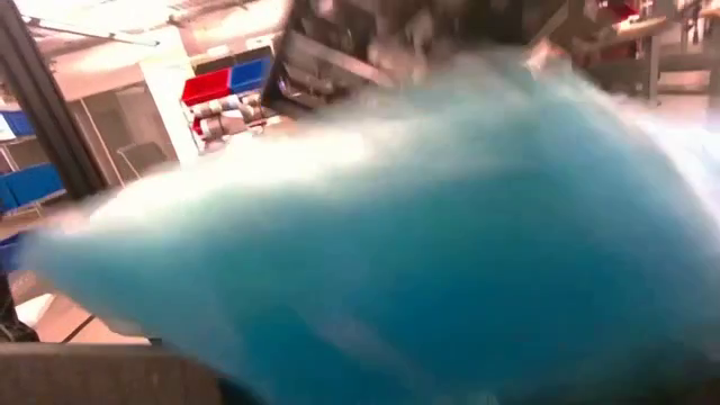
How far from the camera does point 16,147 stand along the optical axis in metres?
3.466

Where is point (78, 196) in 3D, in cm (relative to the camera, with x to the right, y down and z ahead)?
(-35.7, -1.2, 45.4)

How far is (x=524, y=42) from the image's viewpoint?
7.01 inches

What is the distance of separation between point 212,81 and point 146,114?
3.073 ft

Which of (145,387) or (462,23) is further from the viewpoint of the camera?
(462,23)

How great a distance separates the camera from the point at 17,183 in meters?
3.358

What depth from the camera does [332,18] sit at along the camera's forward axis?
149 millimetres

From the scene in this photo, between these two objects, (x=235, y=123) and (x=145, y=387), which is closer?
(x=145, y=387)

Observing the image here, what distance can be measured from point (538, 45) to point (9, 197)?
14.773ft

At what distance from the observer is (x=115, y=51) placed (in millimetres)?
4082

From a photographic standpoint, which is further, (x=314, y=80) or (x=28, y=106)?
(x=28, y=106)

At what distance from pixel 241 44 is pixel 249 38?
0.408 ft

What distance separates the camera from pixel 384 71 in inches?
6.20

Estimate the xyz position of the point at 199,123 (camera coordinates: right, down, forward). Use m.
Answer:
(-1.086, -0.557, 2.429)

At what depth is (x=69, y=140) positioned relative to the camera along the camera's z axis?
0.438 metres

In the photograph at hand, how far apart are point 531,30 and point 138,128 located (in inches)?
186.39

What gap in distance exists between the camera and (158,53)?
4202 mm
